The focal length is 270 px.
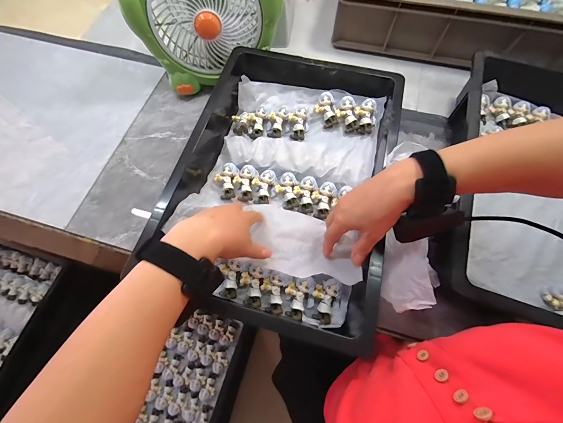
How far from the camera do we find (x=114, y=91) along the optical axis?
1.767 feet

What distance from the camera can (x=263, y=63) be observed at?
52.7 centimetres

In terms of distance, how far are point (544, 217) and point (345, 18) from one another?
508 mm

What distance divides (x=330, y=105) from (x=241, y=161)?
191 mm

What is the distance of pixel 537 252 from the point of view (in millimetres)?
401

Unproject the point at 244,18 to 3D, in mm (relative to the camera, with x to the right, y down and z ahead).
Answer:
(-63, -328, 452)

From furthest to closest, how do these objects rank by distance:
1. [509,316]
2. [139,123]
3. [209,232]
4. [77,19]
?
[77,19]
[139,123]
[509,316]
[209,232]

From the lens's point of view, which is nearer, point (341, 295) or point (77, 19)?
point (341, 295)

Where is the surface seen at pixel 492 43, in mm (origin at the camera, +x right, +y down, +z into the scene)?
(392, -312, 494)

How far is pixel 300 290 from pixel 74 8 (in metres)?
0.828

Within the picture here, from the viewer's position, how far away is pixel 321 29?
2.025 ft

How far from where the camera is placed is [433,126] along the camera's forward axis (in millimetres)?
511

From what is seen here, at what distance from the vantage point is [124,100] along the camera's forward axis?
0.533m

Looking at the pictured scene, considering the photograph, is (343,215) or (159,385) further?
(159,385)

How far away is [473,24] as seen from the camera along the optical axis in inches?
18.69

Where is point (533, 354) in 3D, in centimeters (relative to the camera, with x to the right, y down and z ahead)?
(20.1, 11.4, 21.2)

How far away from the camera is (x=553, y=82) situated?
16.77 inches

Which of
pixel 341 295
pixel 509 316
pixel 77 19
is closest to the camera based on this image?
pixel 509 316

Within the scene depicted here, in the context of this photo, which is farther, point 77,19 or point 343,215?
point 77,19

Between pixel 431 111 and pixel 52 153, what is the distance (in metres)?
0.719

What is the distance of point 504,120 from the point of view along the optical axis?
47.5 cm

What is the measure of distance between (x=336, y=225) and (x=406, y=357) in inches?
6.19

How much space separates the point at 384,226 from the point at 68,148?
1.820 ft
